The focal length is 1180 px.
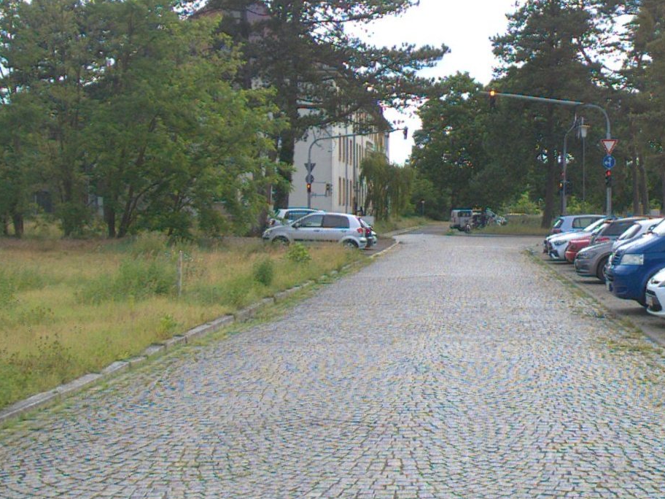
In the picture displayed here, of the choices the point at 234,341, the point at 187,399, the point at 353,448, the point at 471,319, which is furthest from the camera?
the point at 471,319

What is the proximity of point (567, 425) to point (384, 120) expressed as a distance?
169 ft

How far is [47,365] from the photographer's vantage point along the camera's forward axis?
453 inches

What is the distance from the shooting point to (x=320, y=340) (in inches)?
590

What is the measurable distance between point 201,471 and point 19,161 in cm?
3309

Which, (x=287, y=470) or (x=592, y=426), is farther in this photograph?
(x=592, y=426)

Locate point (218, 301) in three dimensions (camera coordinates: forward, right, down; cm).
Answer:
(1902, -179, 78)

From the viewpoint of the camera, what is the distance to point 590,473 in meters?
7.13

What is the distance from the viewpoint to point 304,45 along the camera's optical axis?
6162 centimetres

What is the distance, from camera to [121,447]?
8.12m

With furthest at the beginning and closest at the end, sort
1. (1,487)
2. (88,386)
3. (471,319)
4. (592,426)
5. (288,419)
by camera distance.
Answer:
(471,319)
(88,386)
(288,419)
(592,426)
(1,487)

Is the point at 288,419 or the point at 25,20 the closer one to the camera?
the point at 288,419

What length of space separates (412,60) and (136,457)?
186 ft

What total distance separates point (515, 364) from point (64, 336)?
5.40 m

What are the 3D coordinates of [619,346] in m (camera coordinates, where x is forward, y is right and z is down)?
(14.24, 3.52, 1.14)

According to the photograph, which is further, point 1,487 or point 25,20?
point 25,20

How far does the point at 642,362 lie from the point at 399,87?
49.5m

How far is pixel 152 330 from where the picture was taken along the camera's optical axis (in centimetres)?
1451

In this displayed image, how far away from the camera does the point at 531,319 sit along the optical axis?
17.6m

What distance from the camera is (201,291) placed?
64.9 ft

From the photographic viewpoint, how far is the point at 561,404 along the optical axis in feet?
31.0

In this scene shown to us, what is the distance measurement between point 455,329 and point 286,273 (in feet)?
38.6

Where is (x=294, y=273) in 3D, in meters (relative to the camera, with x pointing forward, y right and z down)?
(27.25, -0.86, 0.51)
